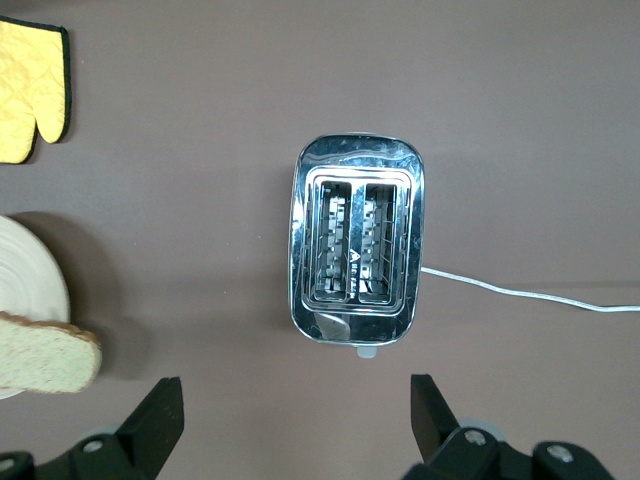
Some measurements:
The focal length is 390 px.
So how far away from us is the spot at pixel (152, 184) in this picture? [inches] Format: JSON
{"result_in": 25.1}
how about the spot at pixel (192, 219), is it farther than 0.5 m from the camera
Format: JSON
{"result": true}
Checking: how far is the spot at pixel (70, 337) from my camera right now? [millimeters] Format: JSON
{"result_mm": 571}
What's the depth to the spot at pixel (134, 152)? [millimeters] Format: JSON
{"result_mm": 634}
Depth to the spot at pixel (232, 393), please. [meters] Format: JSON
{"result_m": 0.657}
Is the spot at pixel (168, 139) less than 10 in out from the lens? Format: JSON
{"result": false}
